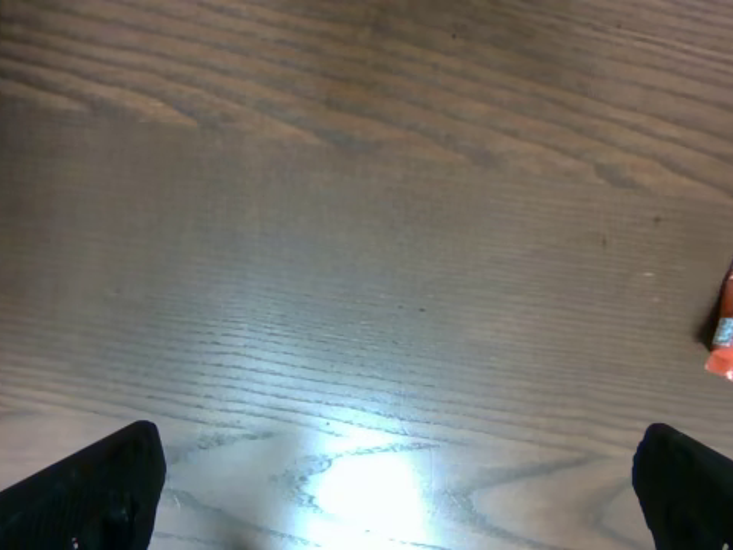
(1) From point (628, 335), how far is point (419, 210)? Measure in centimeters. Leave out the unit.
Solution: 16.4
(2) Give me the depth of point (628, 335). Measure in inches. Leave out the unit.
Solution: 12.5
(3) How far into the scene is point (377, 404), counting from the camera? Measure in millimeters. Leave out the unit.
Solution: 319
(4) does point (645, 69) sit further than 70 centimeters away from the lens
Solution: No
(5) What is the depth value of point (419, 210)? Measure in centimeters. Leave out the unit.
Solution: 30.2
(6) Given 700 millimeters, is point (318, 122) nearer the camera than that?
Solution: Yes
